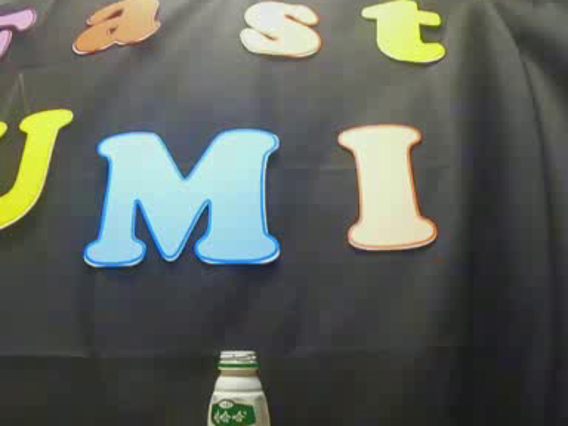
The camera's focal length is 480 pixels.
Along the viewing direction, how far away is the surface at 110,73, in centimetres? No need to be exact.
108 cm
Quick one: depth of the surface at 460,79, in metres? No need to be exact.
1.09 m
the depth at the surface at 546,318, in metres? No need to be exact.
0.77 m
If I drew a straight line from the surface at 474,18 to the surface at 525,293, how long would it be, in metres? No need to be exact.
0.93 m
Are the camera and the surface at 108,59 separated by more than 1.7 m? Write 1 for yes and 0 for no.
0
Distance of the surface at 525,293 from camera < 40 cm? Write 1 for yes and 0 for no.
0
